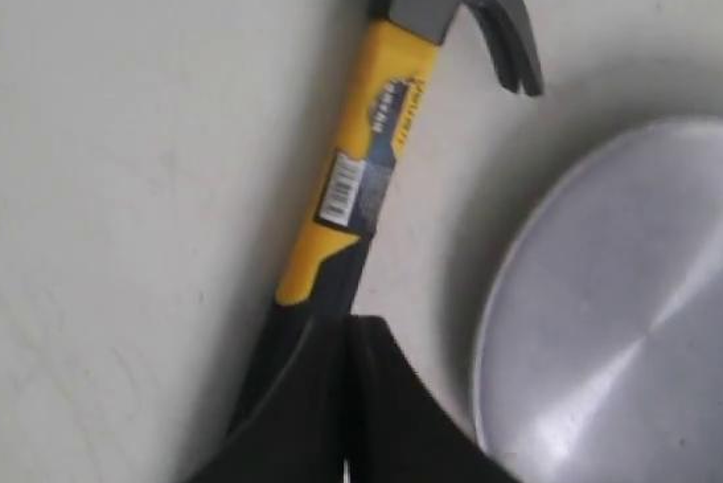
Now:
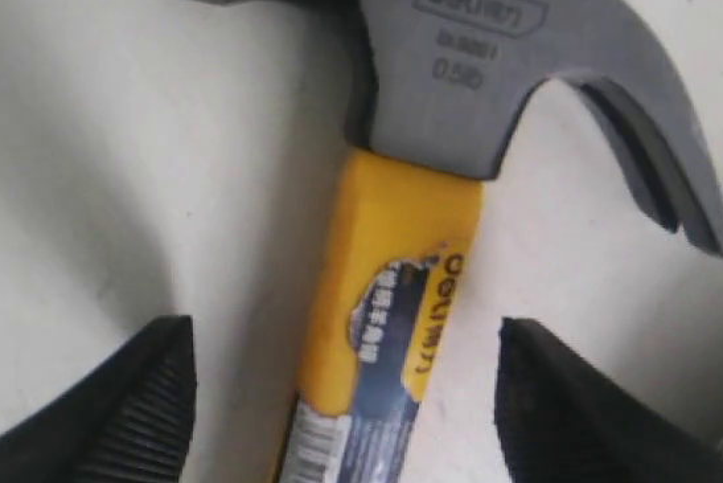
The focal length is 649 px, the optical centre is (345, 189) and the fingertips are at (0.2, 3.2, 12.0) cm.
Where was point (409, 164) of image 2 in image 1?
[404, 30]
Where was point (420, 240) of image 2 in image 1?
[407, 69]
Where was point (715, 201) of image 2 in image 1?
[533, 66]
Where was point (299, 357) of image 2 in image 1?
[337, 133]
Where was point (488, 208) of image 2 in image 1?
[435, 61]
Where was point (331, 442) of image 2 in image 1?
[354, 173]
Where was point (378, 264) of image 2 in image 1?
[386, 79]
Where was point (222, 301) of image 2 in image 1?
[288, 109]
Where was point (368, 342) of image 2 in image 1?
[377, 121]
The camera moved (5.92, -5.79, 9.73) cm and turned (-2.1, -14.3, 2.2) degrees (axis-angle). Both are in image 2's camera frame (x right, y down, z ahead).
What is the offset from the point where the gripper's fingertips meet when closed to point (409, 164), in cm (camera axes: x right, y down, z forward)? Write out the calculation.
Same point in image 1: (404, 30)
Lens distortion: small
With the camera's turn undone = (404, 30) rotated by (2.1, 14.3, -2.2) degrees = (569, -11)
Disparity in y = -11 − 164 = -175 px
Pixels from centre = -11 − 189 = -200 px
Depth = (focal length × move down − pixels from centre × move ahead) / disparity = (649 × (-5.79) − (-200) × 9.73) / (-175) = (-3757.71 − (-1946)) / (-175) = -1811.71 / (-175) = 10.4 cm
Right of the camera = (x − centre x) × depth / focal length = (409 − 345) × 10.4 / 649 = 1.0 cm
Down from the camera = (y − centre y) × depth / focal length = (164 − 189) × 10.4 / 649 = -0.4 cm
From the fingertips = (right, down, depth) − fingertips = (1.0, -0.4, 10.4) − (0.2, 3.2, 12.0) = (0.8, -3.6, -1.6) cm
Would closing now pinch that exact spot? no
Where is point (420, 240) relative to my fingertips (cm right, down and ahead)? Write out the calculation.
Same point in image 1: (407, 69)
Lens distortion: small
With the camera's turn undone = (407, 69) rotated by (2.1, 14.3, -2.2) degrees = (574, 31)
Disparity in y = 31 − 240 = -209 px
Pixels from centre = 31 − 189 = -158 px
Depth = (focal length × move down − pixels from centre × move ahead) / disparity = (649 × (-5.79) − (-158) × 9.73) / (-209) = (-3757.71 − (-1537.34)) / (-209) = -2220.37 / (-209) = 10.6 cm
Right of the camera = (x − centre x) × depth / focal length = (420 − 345) × 10.6 / 649 = 1.2 cm
Down from the camera = (y − centre y) × depth / focal length = (240 − 189) × 10.6 / 649 = 0.8 cm
From the fingertips = (right, down, depth) − fingertips = (1.2, 0.8, 10.6) − (0.2, 3.2, 12.0) = (1.0, -2.4, -1.4) cm
Would closing now pinch that exact spot? no
